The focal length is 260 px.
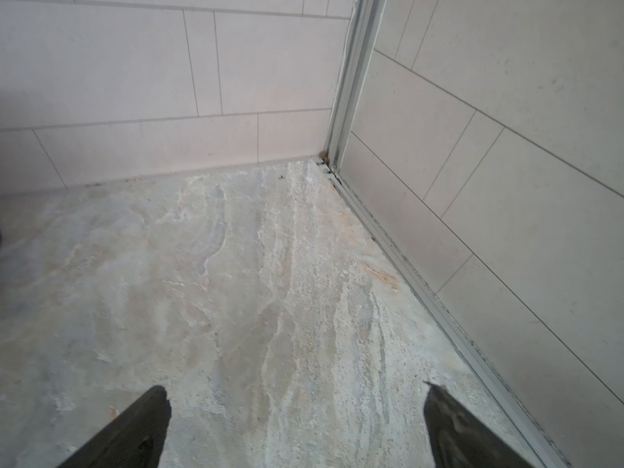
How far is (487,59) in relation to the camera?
0.988 feet

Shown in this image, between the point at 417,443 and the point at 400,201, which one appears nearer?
the point at 417,443

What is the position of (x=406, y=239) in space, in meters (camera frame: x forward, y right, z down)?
(0.446, 0.153, 0.011)

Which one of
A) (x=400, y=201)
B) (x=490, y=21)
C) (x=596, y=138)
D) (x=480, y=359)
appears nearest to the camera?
(x=596, y=138)

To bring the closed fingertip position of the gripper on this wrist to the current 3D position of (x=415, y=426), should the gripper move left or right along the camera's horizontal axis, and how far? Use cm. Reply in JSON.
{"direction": "right", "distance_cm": 10.6}

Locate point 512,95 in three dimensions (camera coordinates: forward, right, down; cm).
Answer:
(28.8, 19.5, -12.6)

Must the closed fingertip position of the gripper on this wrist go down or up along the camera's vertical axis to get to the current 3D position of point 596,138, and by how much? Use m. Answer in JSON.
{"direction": "up", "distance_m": 0.128}

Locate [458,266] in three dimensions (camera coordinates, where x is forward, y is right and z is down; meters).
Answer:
(0.373, 0.196, 0.044)

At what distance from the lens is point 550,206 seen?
0.901 ft

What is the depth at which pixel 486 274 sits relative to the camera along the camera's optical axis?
1.114 feet

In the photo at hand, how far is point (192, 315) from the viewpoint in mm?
272

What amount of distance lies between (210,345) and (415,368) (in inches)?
8.55

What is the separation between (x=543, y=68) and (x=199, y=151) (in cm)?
44.0

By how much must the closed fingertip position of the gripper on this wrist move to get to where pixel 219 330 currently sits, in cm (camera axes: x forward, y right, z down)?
(17.7, -9.0, 4.0)

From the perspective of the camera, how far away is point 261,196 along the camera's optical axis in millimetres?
421

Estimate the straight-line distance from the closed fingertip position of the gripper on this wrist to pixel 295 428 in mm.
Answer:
169

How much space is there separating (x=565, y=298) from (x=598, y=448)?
0.446 ft

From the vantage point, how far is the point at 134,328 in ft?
0.825

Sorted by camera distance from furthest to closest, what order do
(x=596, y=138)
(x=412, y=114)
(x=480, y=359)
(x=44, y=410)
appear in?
1. (x=412, y=114)
2. (x=480, y=359)
3. (x=596, y=138)
4. (x=44, y=410)

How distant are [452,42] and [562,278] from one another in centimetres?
26.2

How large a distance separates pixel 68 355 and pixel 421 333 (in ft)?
1.205

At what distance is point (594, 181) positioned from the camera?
245 mm

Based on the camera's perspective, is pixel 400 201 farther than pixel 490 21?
Yes

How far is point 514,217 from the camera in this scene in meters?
0.303

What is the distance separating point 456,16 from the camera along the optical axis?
318 millimetres

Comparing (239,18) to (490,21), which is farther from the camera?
(239,18)

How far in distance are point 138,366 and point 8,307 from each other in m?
0.157
